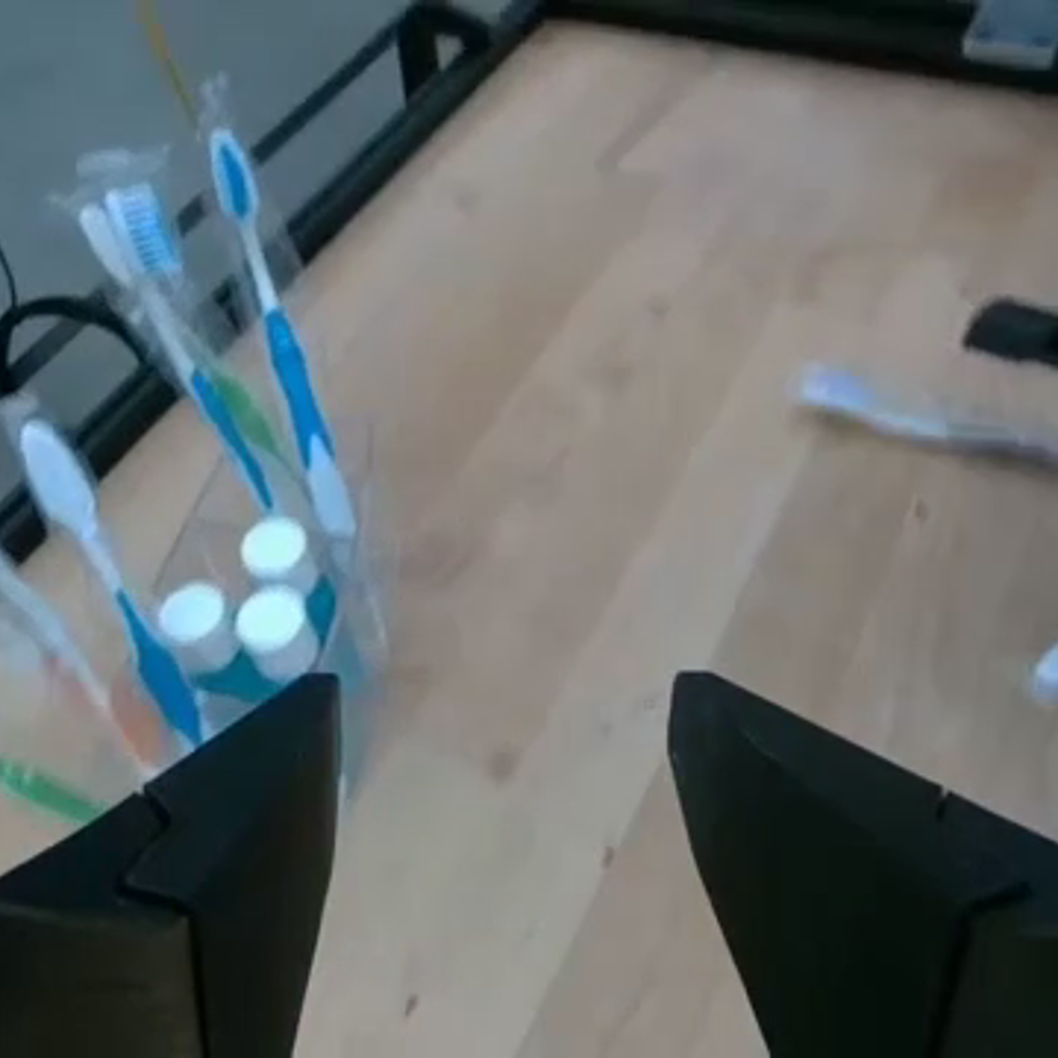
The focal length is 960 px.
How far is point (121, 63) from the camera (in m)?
2.56
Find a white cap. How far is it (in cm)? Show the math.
Pixel: (192, 612)
Endpoints: (186, 587), (207, 672)
Span in the image = √((207 − 186)² + (672 − 587)²) = 88 px
Real span ≈ 2.9 cm
Depth = focal length × real span ÷ span in the image = 960 × 2.9 ÷ 88 = 31.6 cm
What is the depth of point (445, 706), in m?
0.38
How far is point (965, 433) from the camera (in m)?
0.42
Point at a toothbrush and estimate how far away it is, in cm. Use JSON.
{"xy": [57, 471], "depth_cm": 26.9}
